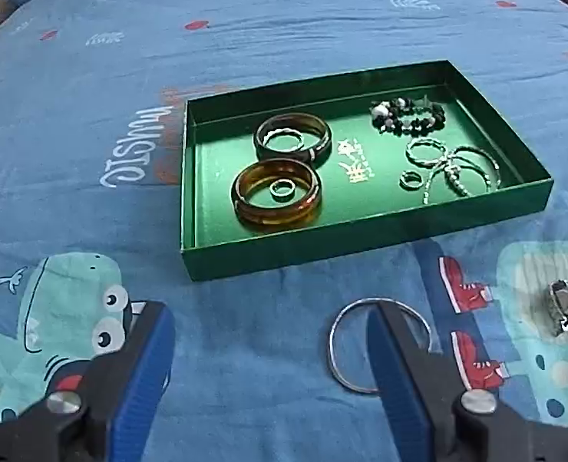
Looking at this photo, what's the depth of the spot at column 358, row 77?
Its depth is about 0.493m.
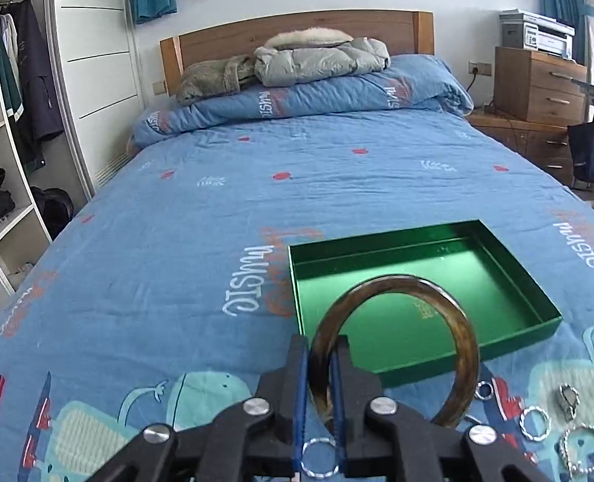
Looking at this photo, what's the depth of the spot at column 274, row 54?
Its depth is about 1.262m.
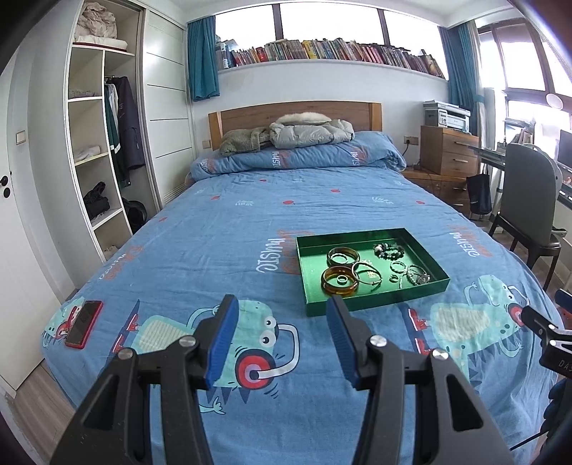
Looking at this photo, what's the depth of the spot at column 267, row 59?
Its depth is about 1.505m.
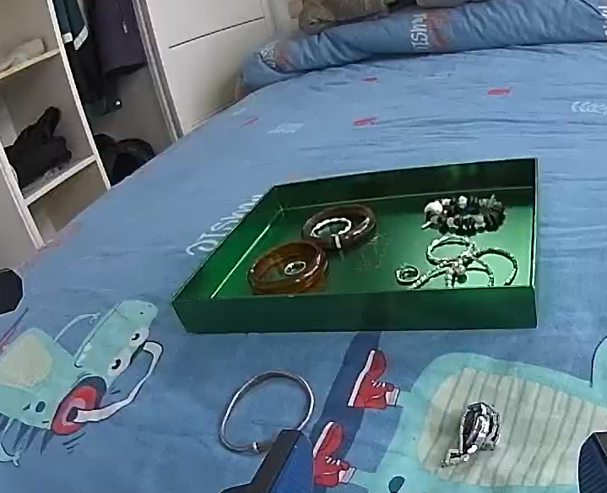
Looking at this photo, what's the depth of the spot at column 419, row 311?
Its depth is about 0.350m.
